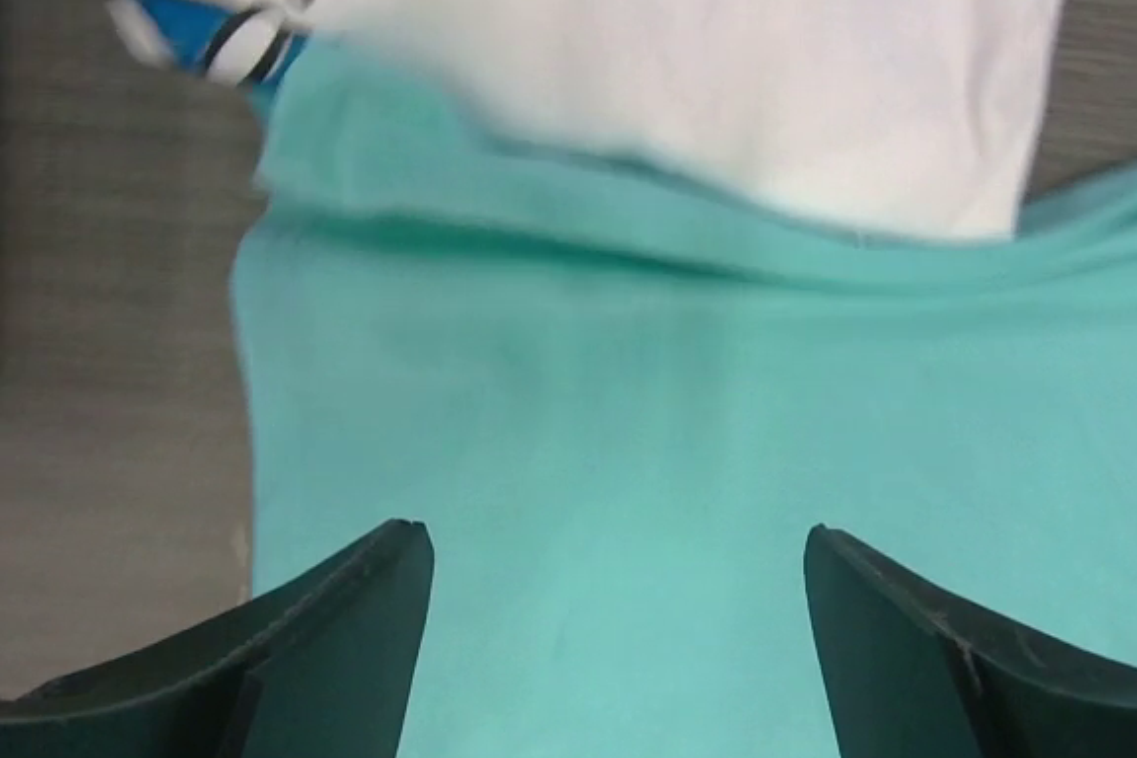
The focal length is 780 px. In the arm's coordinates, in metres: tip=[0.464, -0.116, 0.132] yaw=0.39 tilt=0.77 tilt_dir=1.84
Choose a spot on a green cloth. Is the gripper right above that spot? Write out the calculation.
Green cloth: at (606, 372)
Where the gripper would land: (582, 460)
Gap right in the picture ≈ 0.008 m
Gap up in the picture ≈ 0.030 m
Picture right, in the arm's axes = (cos(yaw), sin(yaw)) = (cos(0.39), sin(0.39)) = (0.925, 0.380)
Picture up, in the arm's axes = (-sin(yaw), cos(yaw)) = (-0.380, 0.925)
Move = gap right × picture right + gap up × picture up = 0.008 × (0.925, 0.380) + 0.030 × (-0.380, 0.925) = (-0.004, 0.031) m
Goal = tip + move = (0.464, -0.116) + (-0.004, 0.031) = (0.460, -0.085) m
Distance to move = √((-0.004)² + 0.031²) = 0.031 m
Lined up (within 0.02 m)? 0.031 ≥ 0.02, so no
